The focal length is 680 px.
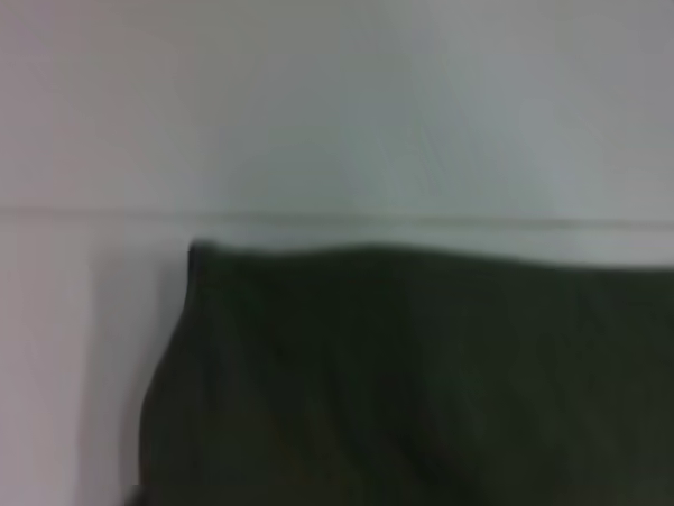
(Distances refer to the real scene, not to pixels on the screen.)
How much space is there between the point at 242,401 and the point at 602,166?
439 millimetres

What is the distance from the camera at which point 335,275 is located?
410mm

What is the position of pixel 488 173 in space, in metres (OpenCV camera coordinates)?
(0.120, -0.063, 0.546)

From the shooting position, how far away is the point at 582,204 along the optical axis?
579mm

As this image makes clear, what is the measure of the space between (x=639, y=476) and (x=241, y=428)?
0.839 ft

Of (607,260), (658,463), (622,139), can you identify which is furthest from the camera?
(622,139)

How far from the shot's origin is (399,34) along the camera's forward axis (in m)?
0.615

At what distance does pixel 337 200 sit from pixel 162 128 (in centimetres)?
12.0

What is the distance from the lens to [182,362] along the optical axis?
0.336m

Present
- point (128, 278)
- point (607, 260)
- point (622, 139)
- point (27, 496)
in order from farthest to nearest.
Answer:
point (622, 139) → point (607, 260) → point (128, 278) → point (27, 496)

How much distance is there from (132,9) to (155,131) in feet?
0.390

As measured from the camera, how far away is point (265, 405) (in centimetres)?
34.2

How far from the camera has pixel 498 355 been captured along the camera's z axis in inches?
16.92

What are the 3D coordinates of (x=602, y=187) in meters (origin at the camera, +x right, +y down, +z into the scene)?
(0.234, -0.057, 0.609)

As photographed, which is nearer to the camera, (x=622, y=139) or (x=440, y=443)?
(x=440, y=443)

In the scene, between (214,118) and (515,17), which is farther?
(515,17)

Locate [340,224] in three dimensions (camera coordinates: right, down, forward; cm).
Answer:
(0.2, -1.8, 44.2)

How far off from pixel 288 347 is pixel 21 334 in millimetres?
130

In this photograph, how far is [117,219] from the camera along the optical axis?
14.67 inches

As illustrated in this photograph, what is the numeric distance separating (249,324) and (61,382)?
97 millimetres

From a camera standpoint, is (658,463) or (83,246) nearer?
(83,246)

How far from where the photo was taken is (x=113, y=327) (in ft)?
1.101

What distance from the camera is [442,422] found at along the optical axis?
1.246 feet
